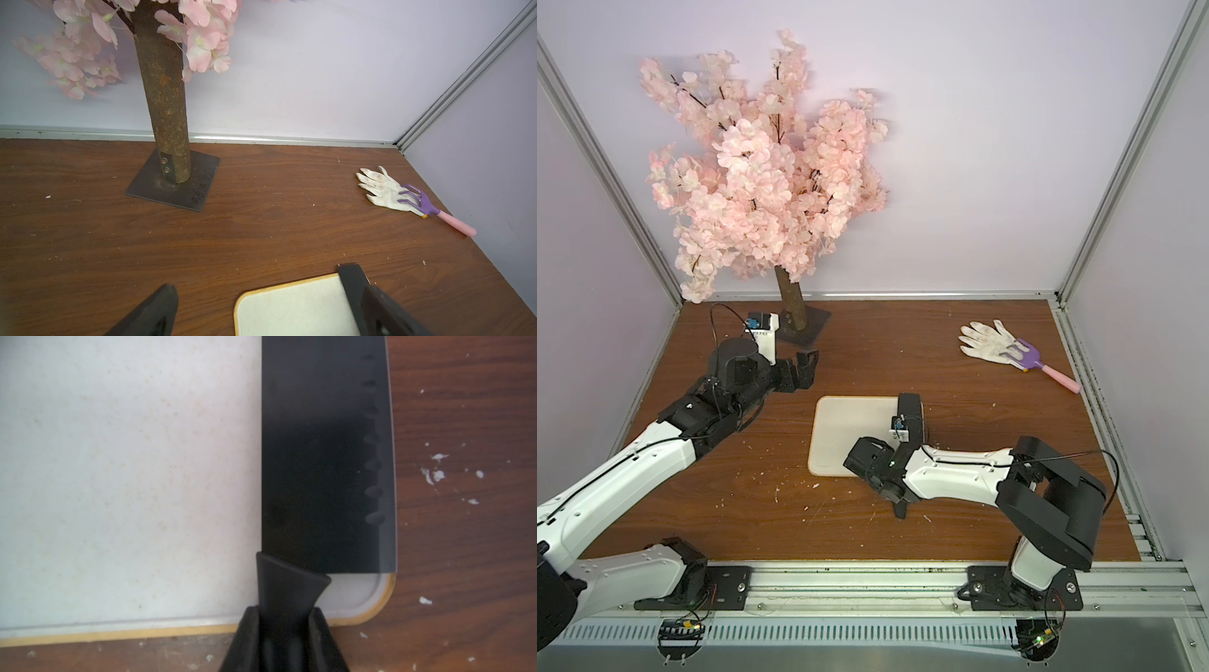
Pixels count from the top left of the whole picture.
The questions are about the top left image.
Query: In three-dimensional space, how far apart are the spot at (x=486, y=47) and the board @ (x=296, y=308)? Round it.
Result: about 76 cm
Query: Depth check: which is nearer the camera, the board @ (x=296, y=308) or the spot at (x=486, y=47)?
Result: the board @ (x=296, y=308)
Query: Would you say the spot at (x=373, y=325) is behind the spot at (x=347, y=66), depth-wise, from the camera's view? True or false?
Result: false
